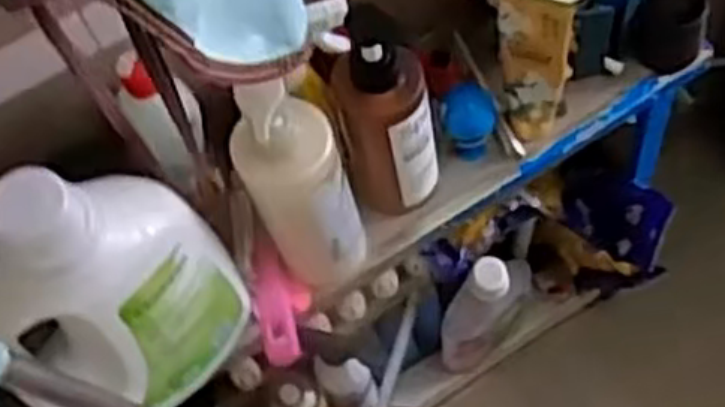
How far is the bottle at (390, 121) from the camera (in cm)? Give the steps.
Edge pixels: (358, 3), (409, 211)
Physical size ~ 16.5 cm
Apparent size = sqrt((409 - 358)**2 + (211 - 3)**2) = 214 px
Focal length ~ 1070 px
Distance from the camera = focal length * physical size / apparent size = 1070 * 16.5 / 214 = 82.5 cm
